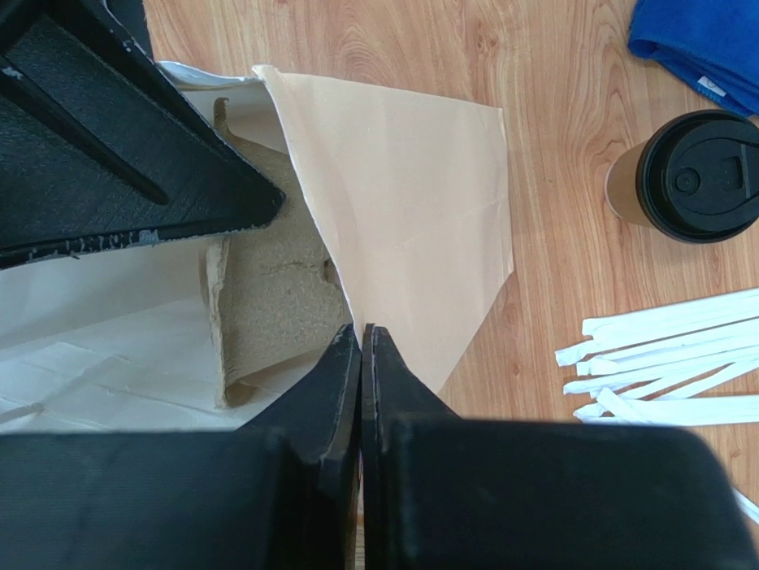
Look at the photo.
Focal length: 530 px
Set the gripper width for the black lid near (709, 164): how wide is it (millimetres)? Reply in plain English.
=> Around 85 millimeters across.
